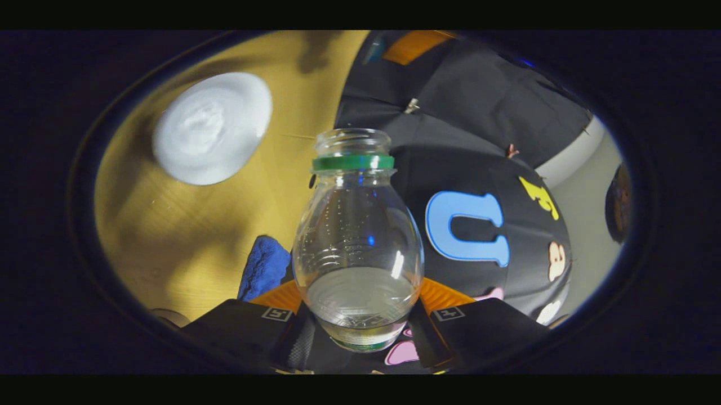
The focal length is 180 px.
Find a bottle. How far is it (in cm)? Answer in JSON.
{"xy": [358, 247], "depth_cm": 7.1}
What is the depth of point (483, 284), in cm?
39.8
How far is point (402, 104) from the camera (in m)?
0.490
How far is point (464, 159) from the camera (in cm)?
47.4
